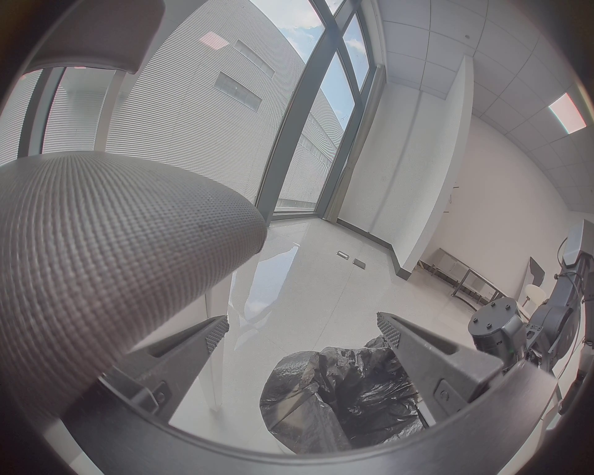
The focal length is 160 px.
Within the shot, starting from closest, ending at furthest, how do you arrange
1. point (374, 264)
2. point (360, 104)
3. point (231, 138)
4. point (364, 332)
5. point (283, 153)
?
point (364, 332) < point (231, 138) < point (283, 153) < point (374, 264) < point (360, 104)

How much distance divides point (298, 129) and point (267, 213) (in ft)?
2.406

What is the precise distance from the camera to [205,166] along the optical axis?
0.826m

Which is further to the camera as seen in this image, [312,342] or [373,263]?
[373,263]

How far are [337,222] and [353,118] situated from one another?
1.771 metres

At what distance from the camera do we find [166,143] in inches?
22.44

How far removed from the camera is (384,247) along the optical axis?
8.049 feet

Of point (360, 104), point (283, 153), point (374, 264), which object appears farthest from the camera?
point (360, 104)

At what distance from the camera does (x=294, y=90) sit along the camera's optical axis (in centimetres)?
104.0

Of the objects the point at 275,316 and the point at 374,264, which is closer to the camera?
the point at 275,316

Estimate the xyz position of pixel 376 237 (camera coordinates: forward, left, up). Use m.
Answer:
(2.561, -1.371, 0.003)

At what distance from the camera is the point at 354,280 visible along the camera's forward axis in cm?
104.3

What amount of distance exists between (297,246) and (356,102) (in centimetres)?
251.1

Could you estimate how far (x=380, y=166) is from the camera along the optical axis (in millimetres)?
2336

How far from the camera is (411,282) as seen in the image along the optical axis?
139.3 cm

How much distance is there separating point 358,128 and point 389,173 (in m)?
0.893

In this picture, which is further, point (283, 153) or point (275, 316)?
point (283, 153)

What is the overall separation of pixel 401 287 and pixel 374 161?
2092mm

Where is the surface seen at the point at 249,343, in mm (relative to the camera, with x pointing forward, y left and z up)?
(426, 143, -321)

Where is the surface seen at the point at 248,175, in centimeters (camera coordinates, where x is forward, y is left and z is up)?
(116.2, 36.5, 48.1)

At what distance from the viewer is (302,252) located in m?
1.177

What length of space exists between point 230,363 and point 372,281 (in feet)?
3.561

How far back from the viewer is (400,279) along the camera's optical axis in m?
1.391
